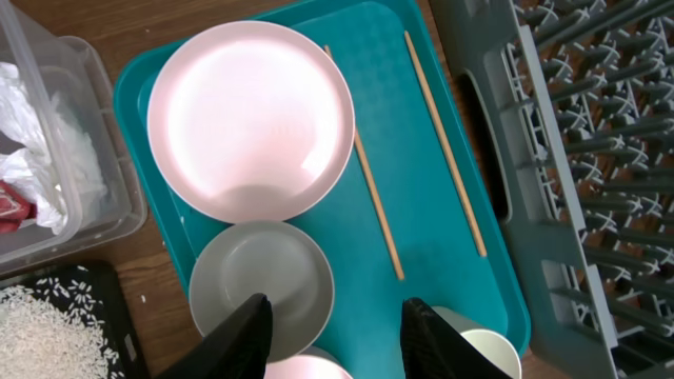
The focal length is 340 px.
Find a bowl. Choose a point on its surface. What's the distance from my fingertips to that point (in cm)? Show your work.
Where the fingertips would meet: at (334, 311), depth ≈ 9.5 cm
Bowl: at (263, 258), depth ≈ 32.9 cm
Forward = object depth - fingertip depth = 32.9 - 9.5 = 23.4 cm
Right of the fingertips ≈ -7.0 cm
Down from the fingertips ≈ 3.2 cm
Total distance = √(forward² + right² + down²) = √(23.4² + (-7.0)² + 3.2²) = 24.6 cm
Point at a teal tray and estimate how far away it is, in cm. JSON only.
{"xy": [464, 282], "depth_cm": 35.1}
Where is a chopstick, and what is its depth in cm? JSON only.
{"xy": [464, 198], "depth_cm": 34.6}
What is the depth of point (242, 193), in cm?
32.7
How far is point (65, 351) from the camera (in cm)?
31.5
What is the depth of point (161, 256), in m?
0.327
